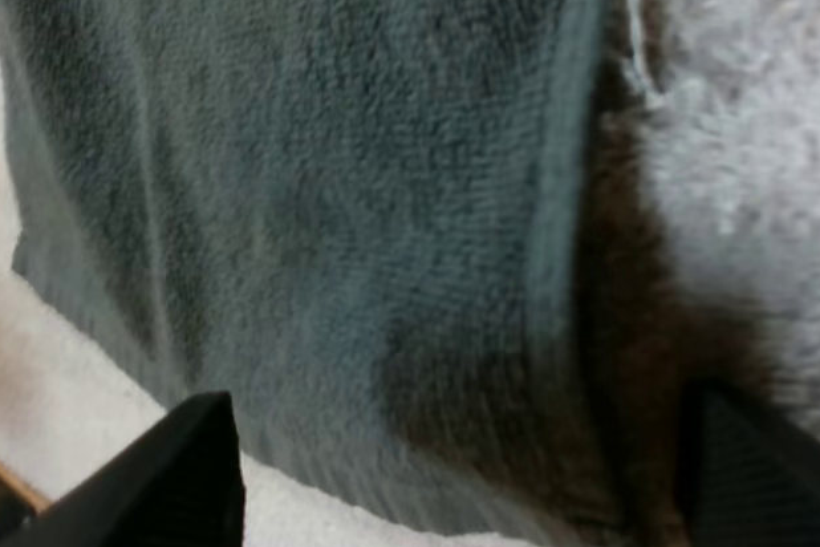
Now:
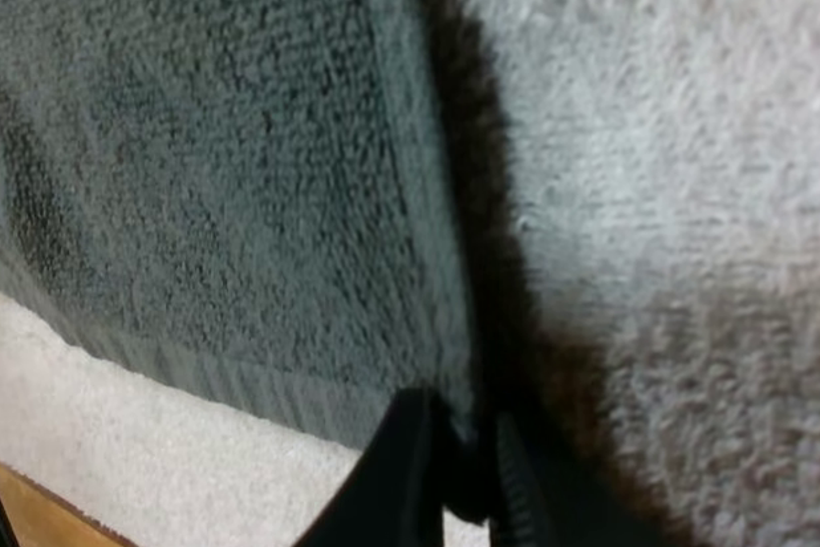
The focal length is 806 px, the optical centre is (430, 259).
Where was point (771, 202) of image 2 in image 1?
out of view
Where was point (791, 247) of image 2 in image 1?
out of view
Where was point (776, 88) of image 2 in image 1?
out of view
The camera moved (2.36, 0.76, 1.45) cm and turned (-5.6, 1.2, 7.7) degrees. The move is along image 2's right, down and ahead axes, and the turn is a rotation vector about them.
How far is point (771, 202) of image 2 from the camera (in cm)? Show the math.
Same point in image 1: out of view, so can't triangulate
Depth: about 8.7 cm
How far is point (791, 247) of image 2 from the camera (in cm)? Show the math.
Same point in image 1: out of view, so can't triangulate
Depth: about 8.7 cm
